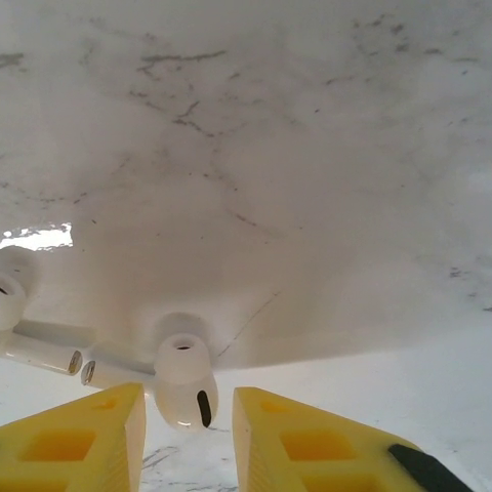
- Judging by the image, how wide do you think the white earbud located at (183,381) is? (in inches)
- 0.5in
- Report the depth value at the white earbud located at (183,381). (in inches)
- 3.5in
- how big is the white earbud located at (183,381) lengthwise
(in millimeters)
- 21mm
